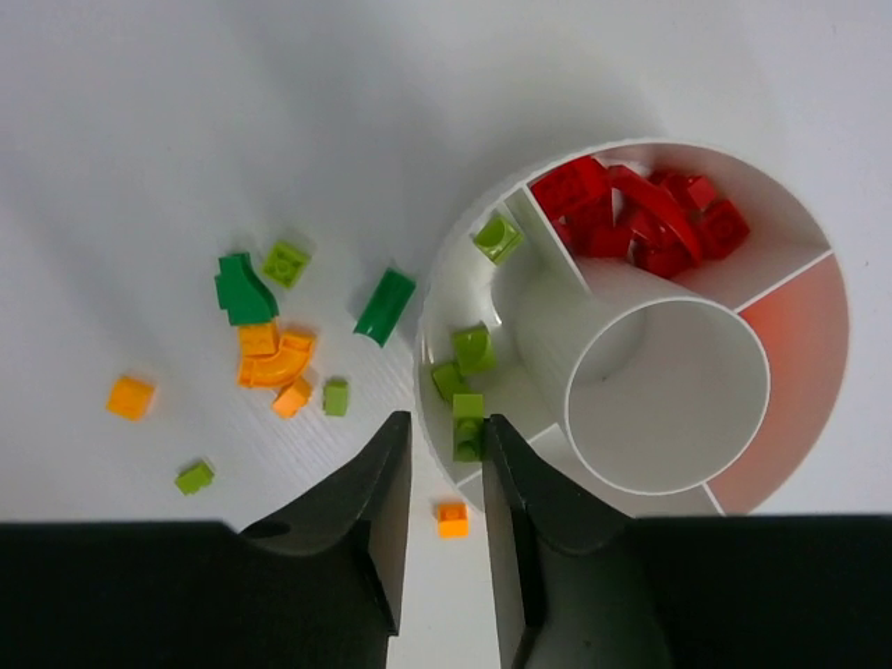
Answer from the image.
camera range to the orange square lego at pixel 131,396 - 10.5 inches.
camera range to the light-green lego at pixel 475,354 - 9.4 inches.
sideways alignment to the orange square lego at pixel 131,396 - Left: 6.1 inches.
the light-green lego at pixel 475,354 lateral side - Right.
